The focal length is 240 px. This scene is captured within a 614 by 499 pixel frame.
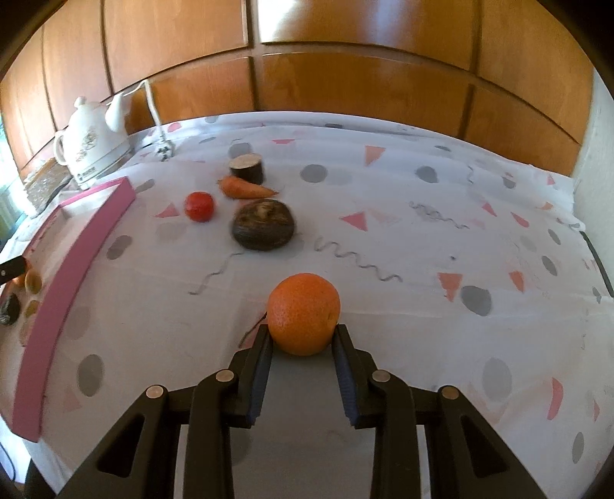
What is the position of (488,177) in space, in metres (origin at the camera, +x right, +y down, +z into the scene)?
(0.249, -0.120, 0.224)

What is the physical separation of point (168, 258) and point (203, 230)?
0.039m

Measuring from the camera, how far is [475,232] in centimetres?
19.1

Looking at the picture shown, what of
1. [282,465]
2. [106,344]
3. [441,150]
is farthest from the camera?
[441,150]

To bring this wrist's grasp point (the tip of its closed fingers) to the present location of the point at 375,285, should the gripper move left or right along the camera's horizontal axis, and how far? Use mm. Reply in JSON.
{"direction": "right", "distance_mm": 48}

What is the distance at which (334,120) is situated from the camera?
0.346 m

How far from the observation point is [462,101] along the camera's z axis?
268 millimetres

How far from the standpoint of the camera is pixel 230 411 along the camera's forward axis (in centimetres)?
6.4

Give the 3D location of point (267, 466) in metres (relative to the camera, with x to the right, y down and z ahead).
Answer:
(-0.016, 0.094, 0.082)

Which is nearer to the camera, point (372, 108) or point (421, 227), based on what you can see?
point (421, 227)

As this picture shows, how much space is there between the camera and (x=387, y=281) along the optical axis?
0.154m

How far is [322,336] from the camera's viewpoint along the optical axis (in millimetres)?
109

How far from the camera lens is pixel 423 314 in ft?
0.450

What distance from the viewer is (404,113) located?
324 mm

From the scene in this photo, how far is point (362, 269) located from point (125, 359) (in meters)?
0.173

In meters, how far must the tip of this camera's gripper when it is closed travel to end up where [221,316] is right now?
0.051

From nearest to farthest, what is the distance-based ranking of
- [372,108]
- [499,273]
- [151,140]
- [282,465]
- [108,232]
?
[282,465] < [499,273] < [108,232] < [372,108] < [151,140]

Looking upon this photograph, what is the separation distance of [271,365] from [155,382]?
7.1cm

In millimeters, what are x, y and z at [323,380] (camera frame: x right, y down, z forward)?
(12, 59, 113)

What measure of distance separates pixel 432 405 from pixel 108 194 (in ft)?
1.223

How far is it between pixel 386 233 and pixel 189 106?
18.10 inches

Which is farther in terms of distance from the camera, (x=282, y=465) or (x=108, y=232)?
(x=108, y=232)

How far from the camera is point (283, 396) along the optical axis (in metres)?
0.107

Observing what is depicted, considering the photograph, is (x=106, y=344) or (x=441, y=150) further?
(x=441, y=150)

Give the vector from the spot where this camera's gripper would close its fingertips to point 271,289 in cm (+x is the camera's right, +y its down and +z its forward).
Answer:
(-2.0, -2.2, 2.2)

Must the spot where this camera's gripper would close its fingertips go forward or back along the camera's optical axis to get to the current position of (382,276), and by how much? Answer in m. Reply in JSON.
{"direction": "forward", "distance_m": 0.029}

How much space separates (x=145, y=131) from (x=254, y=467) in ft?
1.954
